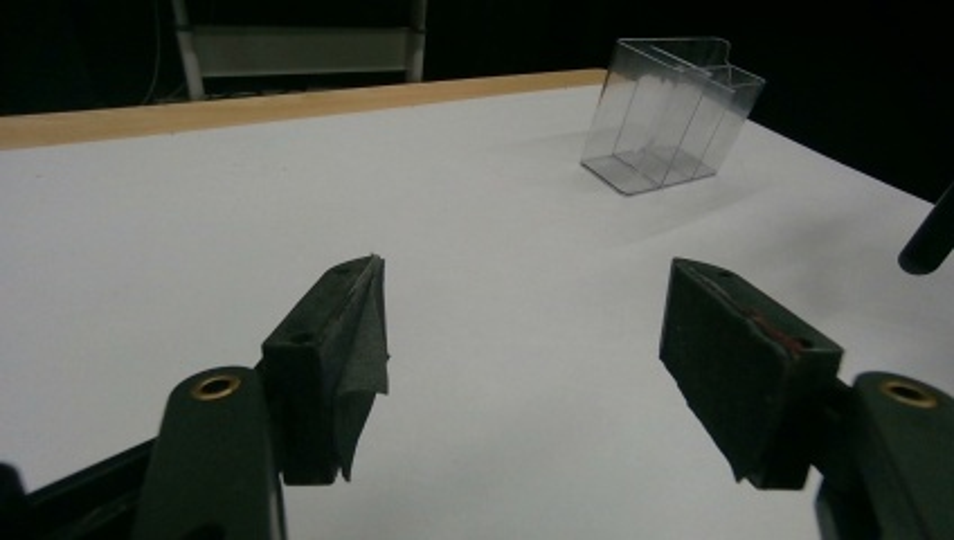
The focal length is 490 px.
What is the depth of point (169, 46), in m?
1.455
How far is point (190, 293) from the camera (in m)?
0.239
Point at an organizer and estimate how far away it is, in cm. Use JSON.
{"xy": [673, 111], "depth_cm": 34.9}
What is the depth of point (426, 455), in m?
0.195
